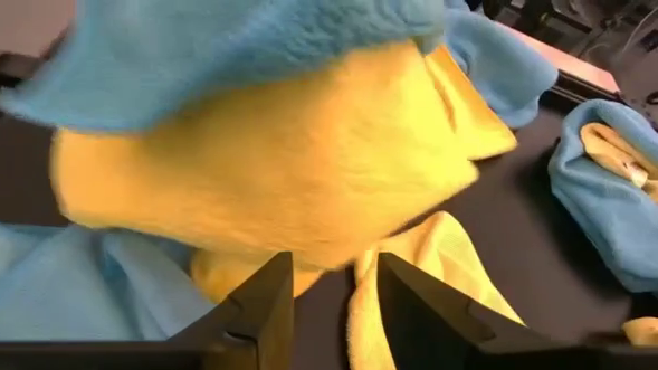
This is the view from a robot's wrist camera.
Can you tell how far the yellow microfiber towel at 432,246 is from the camera, in centimetres?
Answer: Roughly 29.6 cm from the viewpoint.
Along the viewing direction, how far away is the teal microfiber towel at 609,206, in centimetres?
Answer: The camera is 36.7 cm from the teal microfiber towel at 609,206.
Operator check: the teal microfiber towel at 609,206 left or right of TCP?
Answer: Right, I think.
By how much, and which way, is the yellow microfiber towel at 432,246 off to the side of the gripper, in centimetres?
Answer: Maybe 9.5 cm right.
